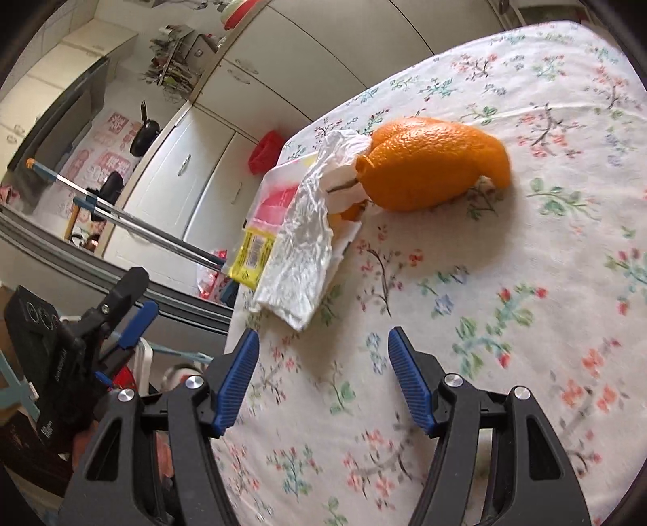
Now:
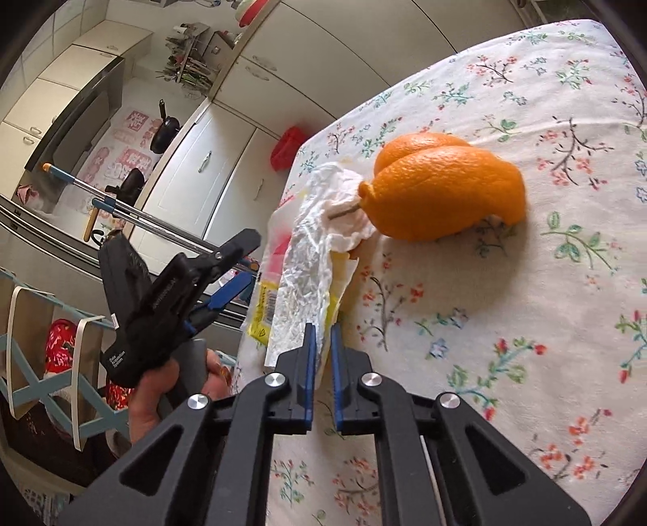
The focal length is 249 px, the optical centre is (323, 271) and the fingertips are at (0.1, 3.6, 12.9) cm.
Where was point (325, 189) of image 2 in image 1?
[328, 154]
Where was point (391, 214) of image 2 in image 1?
[388, 183]
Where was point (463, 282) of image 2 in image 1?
[460, 243]
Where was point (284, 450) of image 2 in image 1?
[283, 437]
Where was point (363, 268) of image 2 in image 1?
[359, 242]
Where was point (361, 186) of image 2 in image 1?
[360, 159]
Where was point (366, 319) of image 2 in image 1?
[366, 289]
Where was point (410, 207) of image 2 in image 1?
[407, 175]
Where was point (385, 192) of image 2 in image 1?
[383, 161]
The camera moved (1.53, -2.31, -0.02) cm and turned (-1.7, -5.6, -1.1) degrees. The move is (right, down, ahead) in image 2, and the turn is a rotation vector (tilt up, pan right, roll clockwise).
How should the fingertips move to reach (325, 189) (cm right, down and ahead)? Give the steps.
Same point in image 1: (328, 154)
Lens distortion: too large to triangulate
Depth by eye ≈ 16.0 cm
Right of the camera = (x − centre x) × depth ÷ focal length = (325 − 323) × 16.0 ÷ 249 = 0.1 cm
Down from the camera = (y − centre y) × depth ÷ focal length = (189 − 271) × 16.0 ÷ 249 = -5.3 cm
From the fingertips = (right, down, depth) − fingertips = (0.1, -5.3, 16.0) − (0.1, 3.6, 12.9) = (0.0, -8.9, 3.1) cm
Between the fingers? no
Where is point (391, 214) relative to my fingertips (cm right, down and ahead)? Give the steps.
Same point in image 1: (388, 183)
Lens distortion: too large to triangulate
Depth by eye ≈ 13.1 cm
Right of the camera ≈ 3.7 cm
Down from the camera ≈ -3.1 cm
From the fingertips = (right, down, depth) − fingertips = (3.7, -3.1, 13.1) − (0.1, 3.6, 12.9) = (3.6, -6.7, 0.2) cm
Between the fingers? no
